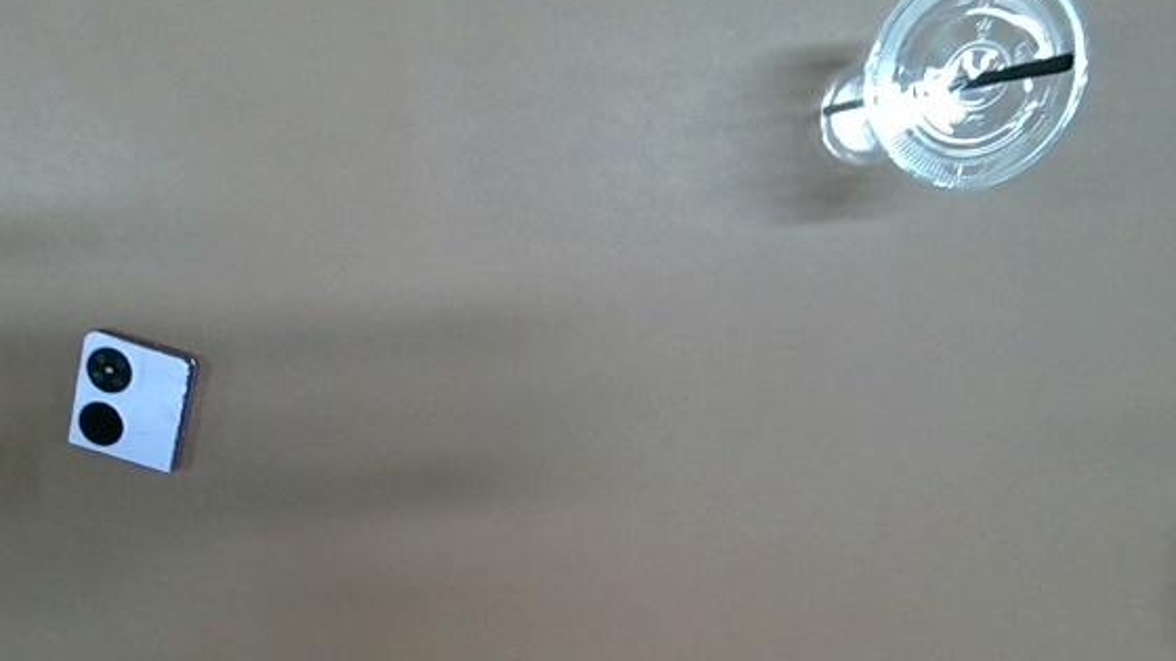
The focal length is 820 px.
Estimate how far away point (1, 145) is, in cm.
53.0
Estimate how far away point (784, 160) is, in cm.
50.8
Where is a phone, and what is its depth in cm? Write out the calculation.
Pixel: (133, 380)
Opposite edges: (120, 459), (144, 341)
Size in the image = √((144 - 120)² + (459 - 341)²) = 120 px
Physical size ≈ 8.6 cm
Depth = focal length · physical size / size in the image = 820 · 8.6 / 120 = 58.8 cm
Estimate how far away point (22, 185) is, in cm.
53.6
